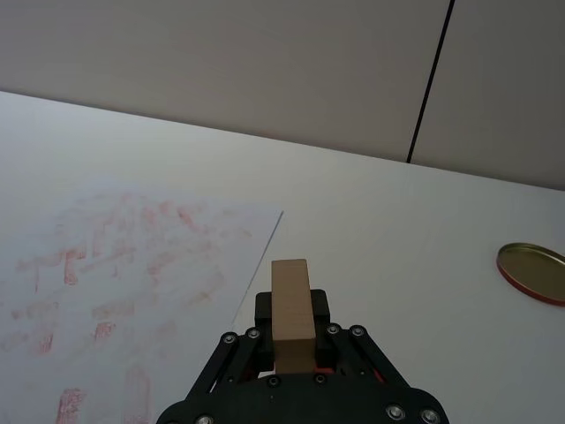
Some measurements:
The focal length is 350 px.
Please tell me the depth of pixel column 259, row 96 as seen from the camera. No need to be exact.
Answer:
17in
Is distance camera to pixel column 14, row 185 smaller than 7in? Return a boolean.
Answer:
false
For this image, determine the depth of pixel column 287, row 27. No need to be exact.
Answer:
15in
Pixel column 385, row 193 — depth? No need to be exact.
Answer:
14in
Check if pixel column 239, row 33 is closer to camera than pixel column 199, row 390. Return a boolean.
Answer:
false
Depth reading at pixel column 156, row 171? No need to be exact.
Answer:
15in
